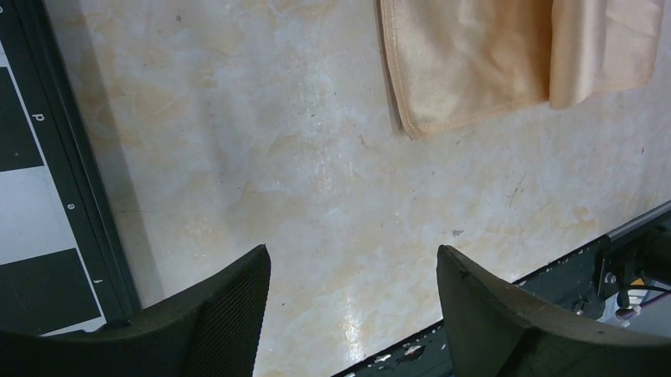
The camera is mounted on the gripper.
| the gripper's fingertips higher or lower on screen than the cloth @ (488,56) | lower |
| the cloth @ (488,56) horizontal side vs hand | right |
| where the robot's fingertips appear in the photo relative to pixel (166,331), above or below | above |
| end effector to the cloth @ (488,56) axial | 0.16 meters |
